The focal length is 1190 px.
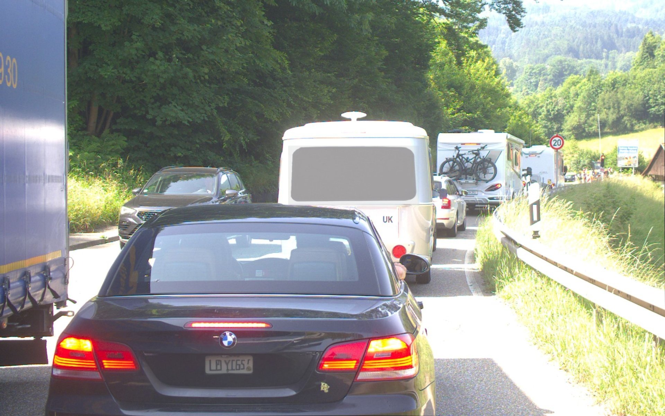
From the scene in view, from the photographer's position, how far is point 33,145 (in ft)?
25.3

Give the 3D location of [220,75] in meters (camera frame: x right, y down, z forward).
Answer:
(-3.39, -3.97, 36.81)

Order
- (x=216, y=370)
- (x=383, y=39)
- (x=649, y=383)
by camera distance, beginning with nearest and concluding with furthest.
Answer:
(x=216, y=370)
(x=649, y=383)
(x=383, y=39)

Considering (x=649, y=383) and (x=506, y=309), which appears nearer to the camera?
(x=649, y=383)

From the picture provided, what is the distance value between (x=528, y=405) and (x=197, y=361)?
384 centimetres

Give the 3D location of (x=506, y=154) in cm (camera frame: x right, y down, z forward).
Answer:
(575, -161, 3876)

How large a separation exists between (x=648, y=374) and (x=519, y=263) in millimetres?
7804

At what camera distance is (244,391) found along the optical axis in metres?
4.69

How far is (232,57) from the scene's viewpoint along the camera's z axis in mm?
34617

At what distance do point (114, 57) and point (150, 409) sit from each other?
30036 millimetres

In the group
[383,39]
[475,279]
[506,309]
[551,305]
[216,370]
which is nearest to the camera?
[216,370]

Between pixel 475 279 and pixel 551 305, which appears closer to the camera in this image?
pixel 551 305

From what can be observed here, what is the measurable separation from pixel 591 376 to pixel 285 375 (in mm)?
4429

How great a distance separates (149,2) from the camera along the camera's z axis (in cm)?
3232

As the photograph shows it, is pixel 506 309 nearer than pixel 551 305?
No

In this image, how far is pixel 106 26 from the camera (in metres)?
34.0

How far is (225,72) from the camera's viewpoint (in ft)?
115

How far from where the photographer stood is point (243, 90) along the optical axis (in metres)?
39.2

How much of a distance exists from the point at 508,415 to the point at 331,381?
3109 mm

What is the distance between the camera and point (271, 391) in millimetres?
4697

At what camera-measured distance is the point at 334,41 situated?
44138mm

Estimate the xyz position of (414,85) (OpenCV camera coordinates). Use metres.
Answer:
(4.66, -6.49, 65.54)

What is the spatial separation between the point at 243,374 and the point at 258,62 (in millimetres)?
35530
